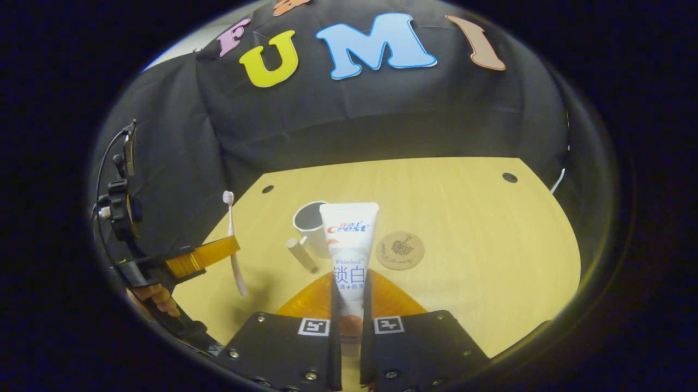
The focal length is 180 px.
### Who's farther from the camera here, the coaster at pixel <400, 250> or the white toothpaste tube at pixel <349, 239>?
The coaster

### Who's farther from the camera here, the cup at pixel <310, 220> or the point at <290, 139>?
The point at <290, 139>

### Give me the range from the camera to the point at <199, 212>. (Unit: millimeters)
626 millimeters

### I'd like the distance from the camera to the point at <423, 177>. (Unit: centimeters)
48.8 centimeters

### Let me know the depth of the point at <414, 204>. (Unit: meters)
0.403 meters

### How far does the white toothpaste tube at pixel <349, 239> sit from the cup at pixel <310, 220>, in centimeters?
22.9 centimeters

